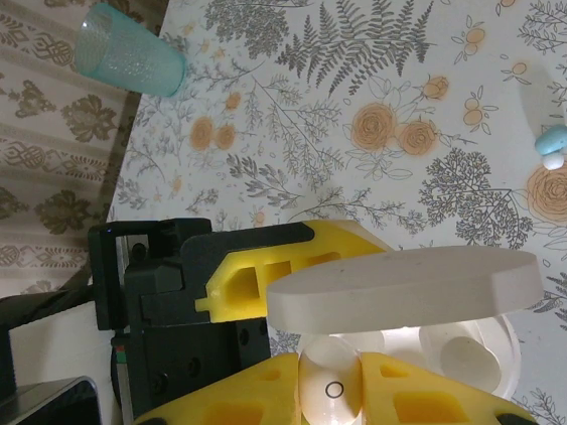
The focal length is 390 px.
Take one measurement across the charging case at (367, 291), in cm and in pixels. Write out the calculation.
Actual size ≈ 5.8 cm
Edges: (290, 274), (510, 324)
Apparent size = √((510 - 290)² + (324 - 274)²) = 226 px
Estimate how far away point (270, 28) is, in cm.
40.2
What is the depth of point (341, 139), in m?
0.34
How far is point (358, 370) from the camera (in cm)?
8.5
